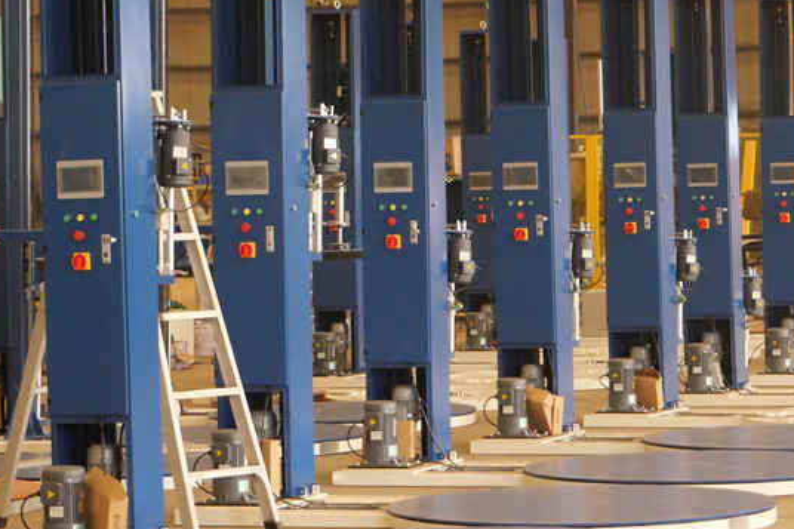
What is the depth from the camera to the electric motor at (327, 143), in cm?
1353.3
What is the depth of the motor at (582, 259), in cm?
1675.0
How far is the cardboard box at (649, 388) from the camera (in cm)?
1787.5
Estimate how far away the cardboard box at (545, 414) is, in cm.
1633.0
